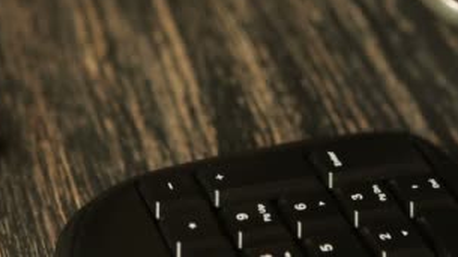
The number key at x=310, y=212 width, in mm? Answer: 17 mm or so.
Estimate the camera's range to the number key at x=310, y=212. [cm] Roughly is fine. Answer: Maybe 40 cm.
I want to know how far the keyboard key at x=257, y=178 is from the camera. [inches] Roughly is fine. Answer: Approximately 16 in.
